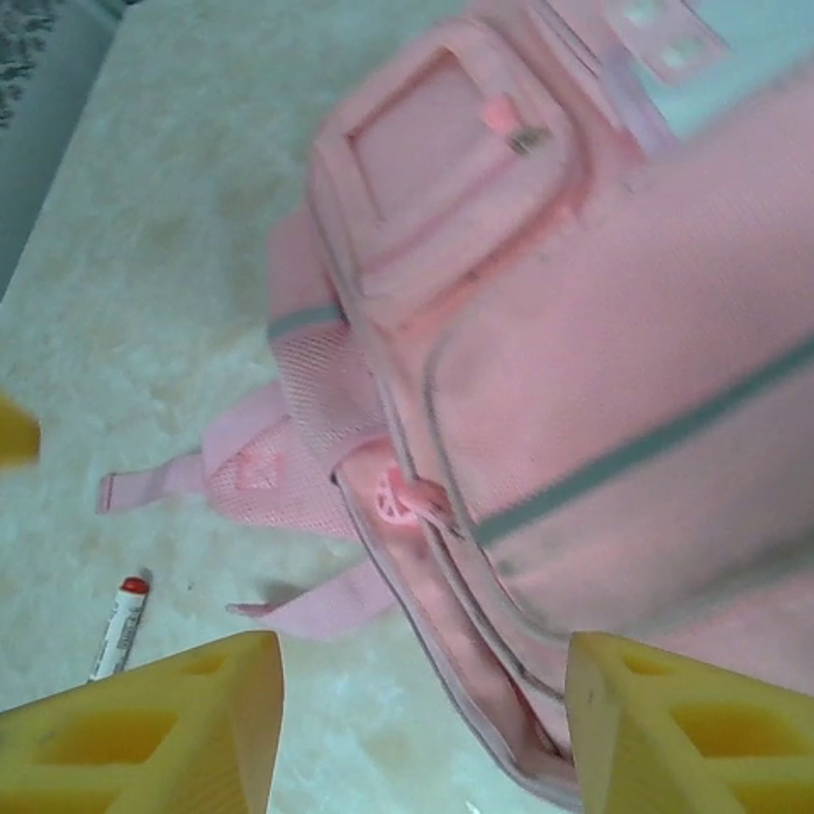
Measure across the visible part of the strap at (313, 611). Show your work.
Real size ≈ 2.5 cm
Edge pixels: (307, 590), (323, 640)
Size in the image = sqrt((323 - 307)^2 + (640 - 590)^2) = 52 px
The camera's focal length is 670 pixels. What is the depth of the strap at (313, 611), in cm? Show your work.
Depth = focal length * real size / size in the image = 670 * 2.5 / 52 = 32.2 cm
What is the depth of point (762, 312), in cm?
20.0
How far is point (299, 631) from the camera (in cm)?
33.0
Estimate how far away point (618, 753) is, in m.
0.073
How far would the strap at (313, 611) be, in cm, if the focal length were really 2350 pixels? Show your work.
Depth = focal length * real size / size in the image = 2350 * 2.5 / 52 = 113.0 cm
